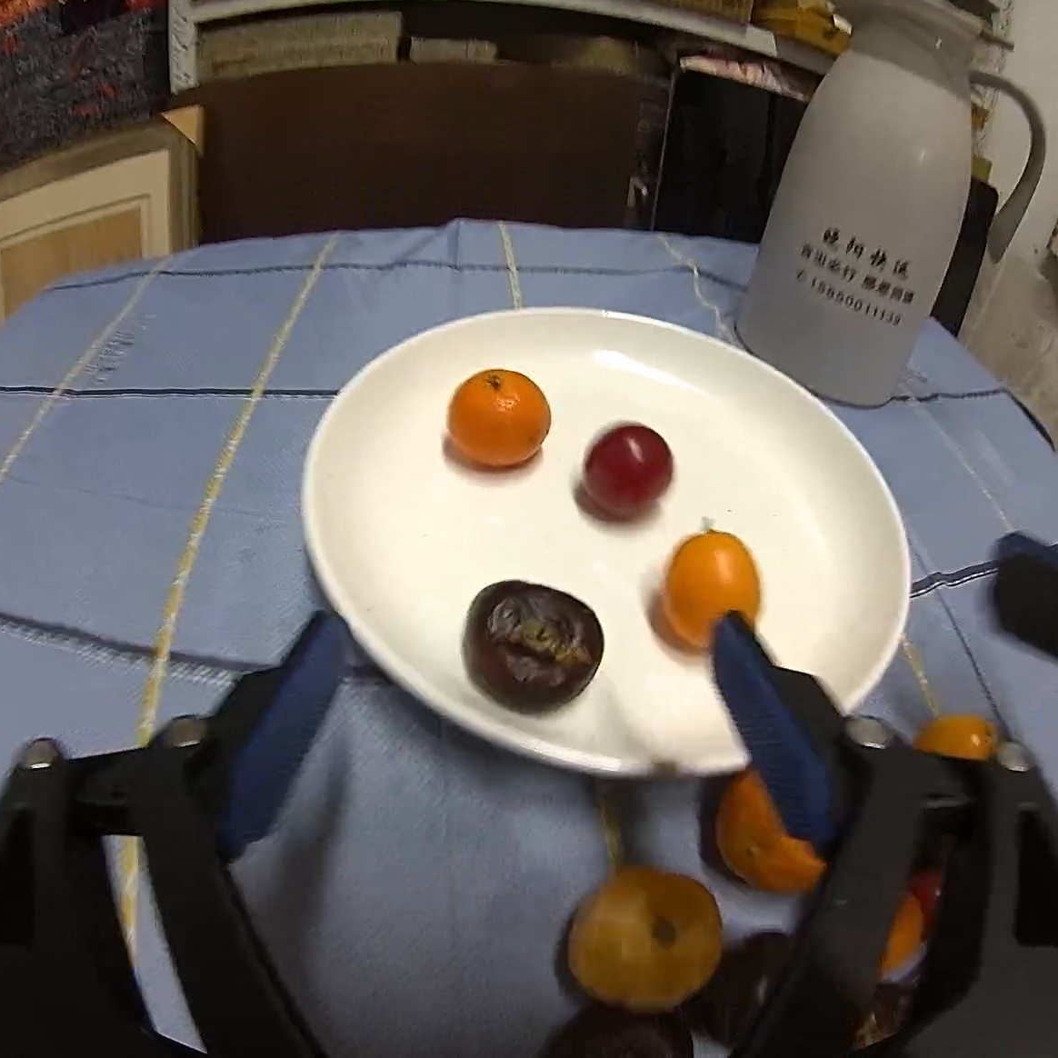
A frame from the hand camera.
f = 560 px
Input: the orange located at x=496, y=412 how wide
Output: 4.4 cm.
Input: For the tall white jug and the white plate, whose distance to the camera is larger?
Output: The tall white jug.
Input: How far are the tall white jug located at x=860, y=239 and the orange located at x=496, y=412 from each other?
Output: 25.2 cm.
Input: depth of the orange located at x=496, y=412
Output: 22.9 cm.
